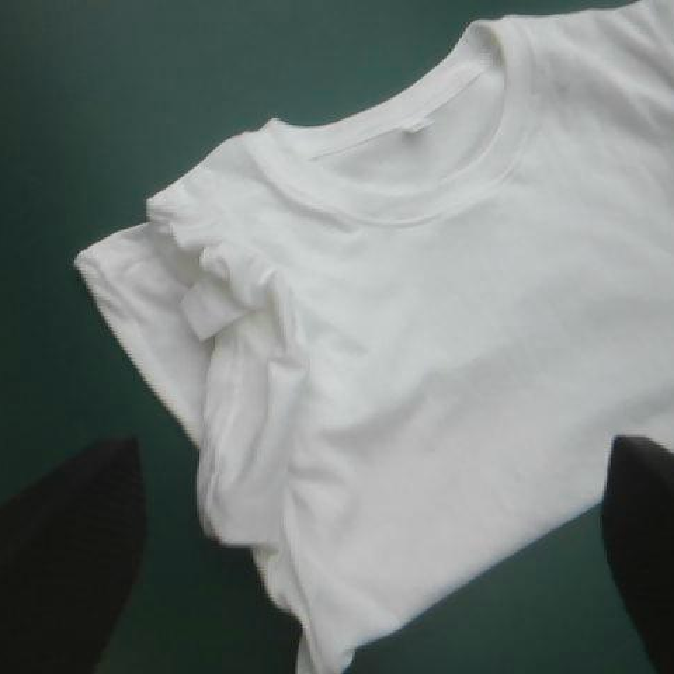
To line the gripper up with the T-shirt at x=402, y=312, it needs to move 0.017 m right.
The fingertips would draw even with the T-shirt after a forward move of 0.268 m.
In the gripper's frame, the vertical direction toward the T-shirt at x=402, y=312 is down.
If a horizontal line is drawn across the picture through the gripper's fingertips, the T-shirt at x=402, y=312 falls above it.
